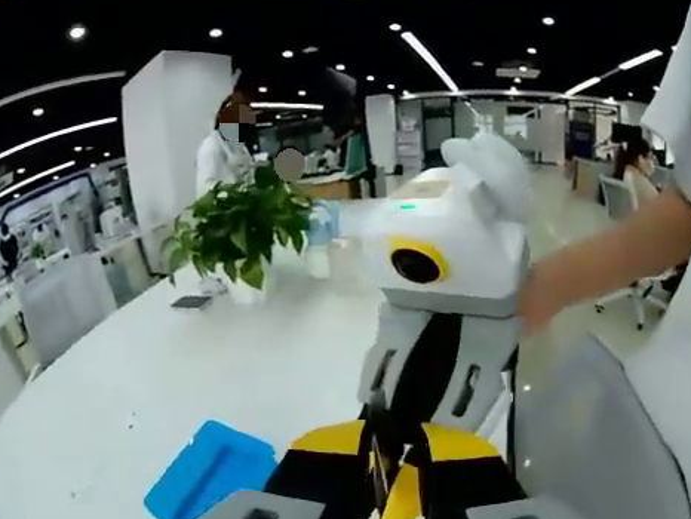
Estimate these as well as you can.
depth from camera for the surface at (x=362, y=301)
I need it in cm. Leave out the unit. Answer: 71.9
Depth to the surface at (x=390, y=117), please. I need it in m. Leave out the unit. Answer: 6.166
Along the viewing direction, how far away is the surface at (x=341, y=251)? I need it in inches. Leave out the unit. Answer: 27.8
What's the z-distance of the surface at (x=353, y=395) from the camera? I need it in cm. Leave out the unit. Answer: 45.2
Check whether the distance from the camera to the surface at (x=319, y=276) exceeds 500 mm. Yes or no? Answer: Yes
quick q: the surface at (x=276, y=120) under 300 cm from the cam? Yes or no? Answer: No
